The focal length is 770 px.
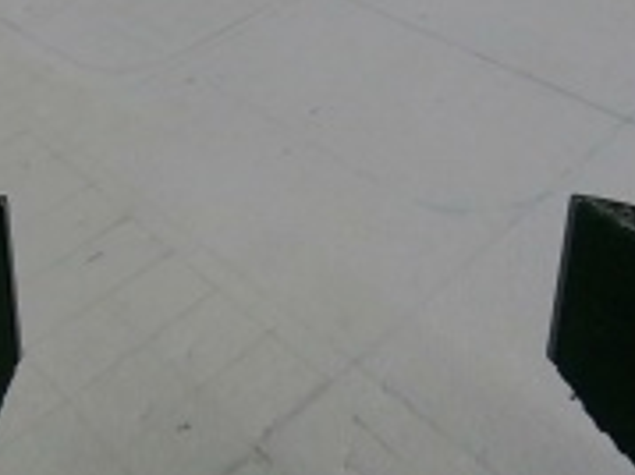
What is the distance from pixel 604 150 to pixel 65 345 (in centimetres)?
16.1

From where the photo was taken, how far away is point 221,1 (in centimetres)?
30.0

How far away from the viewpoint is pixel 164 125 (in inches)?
9.63

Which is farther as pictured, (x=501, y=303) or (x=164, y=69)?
(x=164, y=69)

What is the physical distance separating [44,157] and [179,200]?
5.0 centimetres

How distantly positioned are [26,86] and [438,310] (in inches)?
6.44

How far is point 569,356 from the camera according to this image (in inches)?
4.27

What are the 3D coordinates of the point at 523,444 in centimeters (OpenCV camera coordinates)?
(4.2, 4.3, 16.9)

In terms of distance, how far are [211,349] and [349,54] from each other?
13.1 centimetres

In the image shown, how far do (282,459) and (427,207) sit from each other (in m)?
0.085

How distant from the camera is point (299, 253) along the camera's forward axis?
20.5cm

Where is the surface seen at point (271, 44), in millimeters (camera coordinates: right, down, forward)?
(-17, -70, 277)

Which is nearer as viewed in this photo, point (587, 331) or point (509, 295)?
point (587, 331)

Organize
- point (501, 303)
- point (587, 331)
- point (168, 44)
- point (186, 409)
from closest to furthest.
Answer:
point (587, 331)
point (186, 409)
point (501, 303)
point (168, 44)

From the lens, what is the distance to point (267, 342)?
0.186 meters

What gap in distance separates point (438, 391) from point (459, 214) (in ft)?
0.189

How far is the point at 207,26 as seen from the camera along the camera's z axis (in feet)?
0.937

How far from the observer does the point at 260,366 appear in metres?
0.180

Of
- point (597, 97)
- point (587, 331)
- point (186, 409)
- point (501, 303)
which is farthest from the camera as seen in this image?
point (597, 97)

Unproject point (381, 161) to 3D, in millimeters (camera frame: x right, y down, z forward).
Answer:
(18, -23, 232)

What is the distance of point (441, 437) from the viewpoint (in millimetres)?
169

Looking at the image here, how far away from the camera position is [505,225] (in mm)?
214

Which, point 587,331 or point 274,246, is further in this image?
point 274,246
